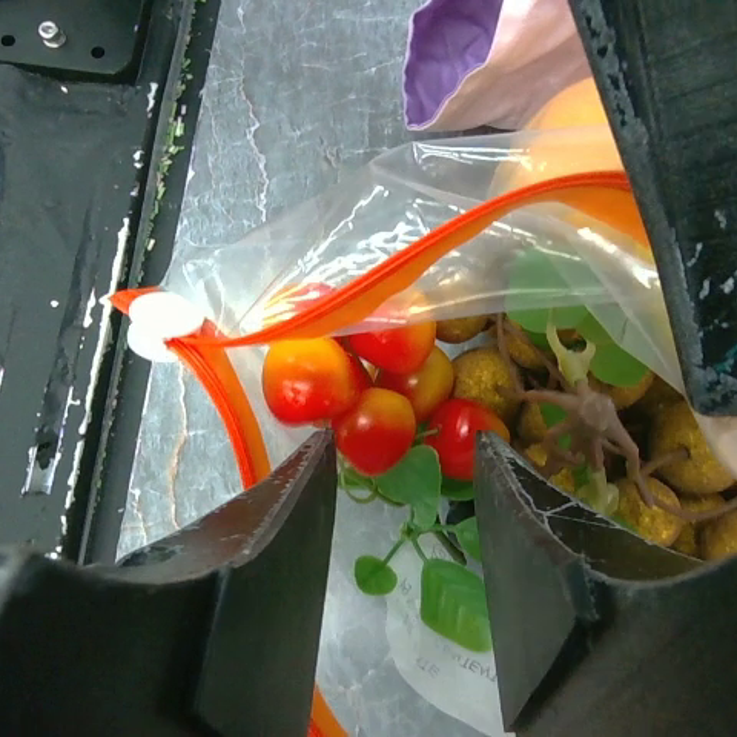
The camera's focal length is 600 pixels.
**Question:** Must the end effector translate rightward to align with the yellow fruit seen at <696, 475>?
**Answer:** Yes.

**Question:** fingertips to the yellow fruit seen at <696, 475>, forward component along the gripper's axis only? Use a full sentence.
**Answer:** The approach-axis offset between the TCP and the yellow fruit seen at <696, 475> is 6 millimeters.

